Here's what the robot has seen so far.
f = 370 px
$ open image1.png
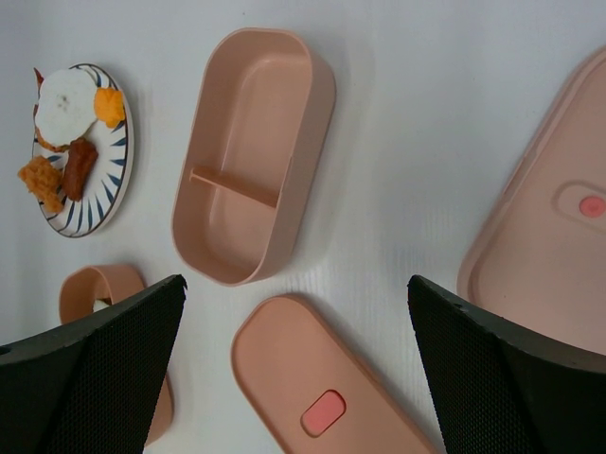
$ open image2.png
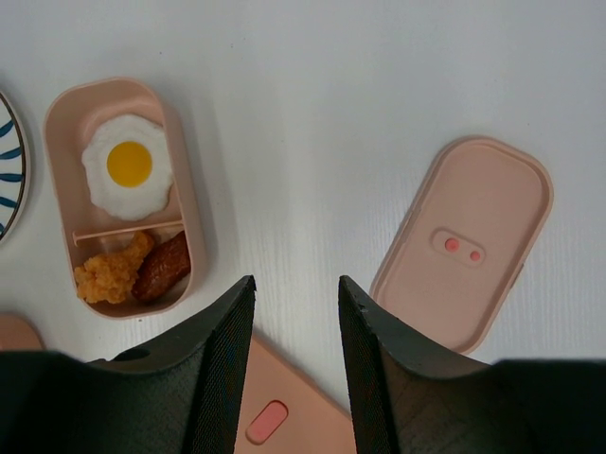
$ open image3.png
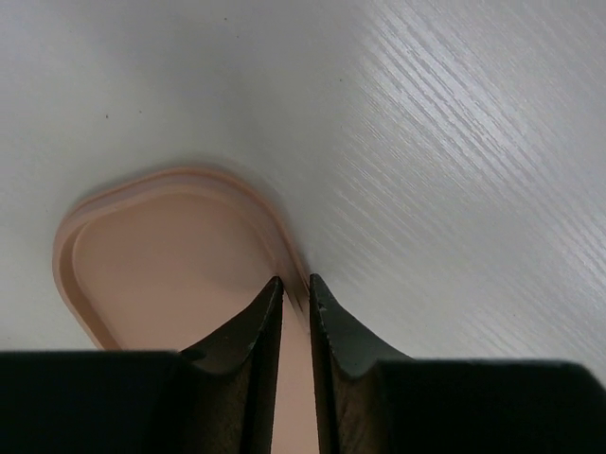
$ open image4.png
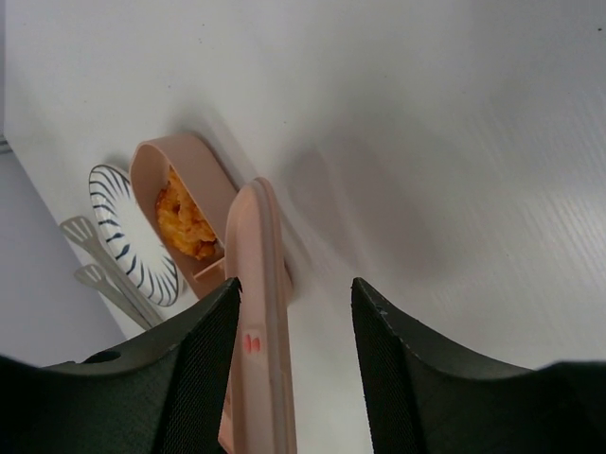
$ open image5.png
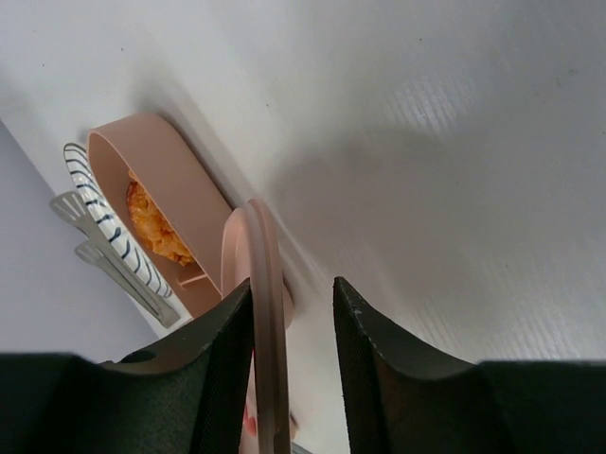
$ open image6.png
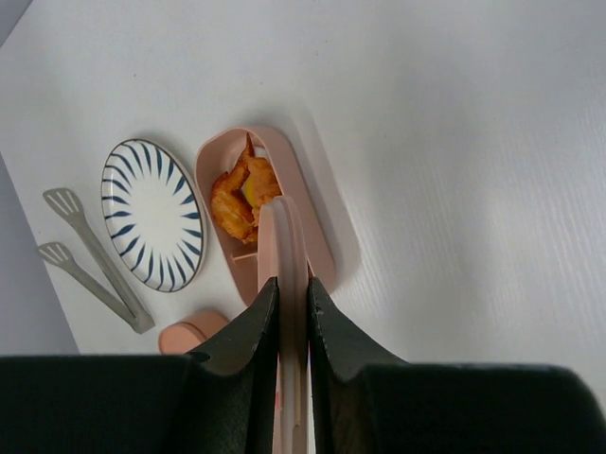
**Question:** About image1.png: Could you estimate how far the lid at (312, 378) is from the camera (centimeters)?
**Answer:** 28.0

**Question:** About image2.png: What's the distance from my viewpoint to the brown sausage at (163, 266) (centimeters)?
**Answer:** 30.8

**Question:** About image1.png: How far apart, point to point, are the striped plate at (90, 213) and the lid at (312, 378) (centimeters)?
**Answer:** 32.5

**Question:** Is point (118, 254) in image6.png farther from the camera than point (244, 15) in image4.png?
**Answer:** yes

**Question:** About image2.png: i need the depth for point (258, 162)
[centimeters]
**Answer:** 32.3

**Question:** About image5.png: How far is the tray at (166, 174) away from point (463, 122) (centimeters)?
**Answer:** 17.4

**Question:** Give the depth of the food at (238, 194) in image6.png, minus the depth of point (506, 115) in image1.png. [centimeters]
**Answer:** 15.9

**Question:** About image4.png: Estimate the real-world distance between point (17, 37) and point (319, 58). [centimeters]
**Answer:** 51.0

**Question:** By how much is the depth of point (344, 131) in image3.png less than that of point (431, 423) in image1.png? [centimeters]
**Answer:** 11.6

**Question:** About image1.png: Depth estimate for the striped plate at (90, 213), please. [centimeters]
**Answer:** 43.0

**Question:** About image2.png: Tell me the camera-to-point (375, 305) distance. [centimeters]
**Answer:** 11.0

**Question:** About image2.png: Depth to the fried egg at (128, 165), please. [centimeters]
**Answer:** 31.8

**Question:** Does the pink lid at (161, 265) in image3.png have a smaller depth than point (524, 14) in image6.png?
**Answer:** yes

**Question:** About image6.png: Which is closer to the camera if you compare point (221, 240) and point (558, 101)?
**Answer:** point (558, 101)

